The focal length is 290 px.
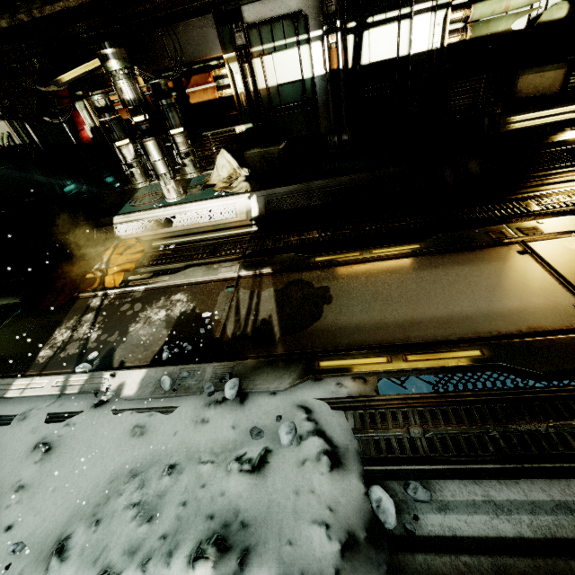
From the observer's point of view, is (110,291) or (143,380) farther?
(110,291)

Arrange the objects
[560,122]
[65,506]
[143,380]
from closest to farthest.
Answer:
[65,506]
[143,380]
[560,122]

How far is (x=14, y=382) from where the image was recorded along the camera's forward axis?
3.23 metres

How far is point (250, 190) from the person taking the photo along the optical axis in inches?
213

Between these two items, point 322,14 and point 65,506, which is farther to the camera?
point 322,14

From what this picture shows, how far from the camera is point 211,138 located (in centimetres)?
657

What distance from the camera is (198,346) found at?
318 cm

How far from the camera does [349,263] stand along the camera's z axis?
3818 millimetres

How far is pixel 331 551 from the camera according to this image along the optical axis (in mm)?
1527

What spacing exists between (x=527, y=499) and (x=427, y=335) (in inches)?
51.0

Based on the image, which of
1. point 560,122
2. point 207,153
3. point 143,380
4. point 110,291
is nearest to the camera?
point 143,380

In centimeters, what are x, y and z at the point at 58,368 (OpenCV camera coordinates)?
(-264, 94, 332)

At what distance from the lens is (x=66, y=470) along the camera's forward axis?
7.59 feet

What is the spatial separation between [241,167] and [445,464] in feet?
19.6

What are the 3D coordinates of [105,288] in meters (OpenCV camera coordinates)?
(-2.81, 0.02, 4.43)

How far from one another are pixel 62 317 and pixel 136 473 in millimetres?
3073

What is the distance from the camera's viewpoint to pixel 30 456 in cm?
243

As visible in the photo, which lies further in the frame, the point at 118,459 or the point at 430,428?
the point at 118,459

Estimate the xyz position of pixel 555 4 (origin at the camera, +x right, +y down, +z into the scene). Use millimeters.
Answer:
(4595, -4857, 4926)

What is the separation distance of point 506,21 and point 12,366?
30.1ft

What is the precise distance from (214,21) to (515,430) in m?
7.23

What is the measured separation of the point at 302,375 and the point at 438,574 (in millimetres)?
1457

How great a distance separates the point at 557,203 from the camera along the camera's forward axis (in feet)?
13.1
